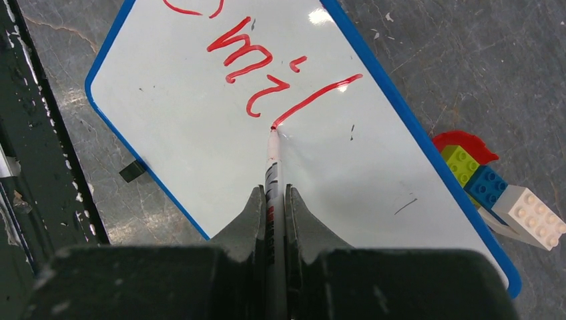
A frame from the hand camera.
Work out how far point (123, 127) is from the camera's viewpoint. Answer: around 9.8 inches
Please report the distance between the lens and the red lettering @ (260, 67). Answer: around 6.8 inches
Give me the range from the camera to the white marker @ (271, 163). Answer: around 6.3 inches
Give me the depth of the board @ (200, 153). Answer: around 9.0 inches
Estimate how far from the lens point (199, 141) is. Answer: around 8.8 inches
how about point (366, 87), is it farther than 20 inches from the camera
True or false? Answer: false
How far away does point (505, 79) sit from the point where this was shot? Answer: around 13.7 inches
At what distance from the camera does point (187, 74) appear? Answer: around 7.7 inches
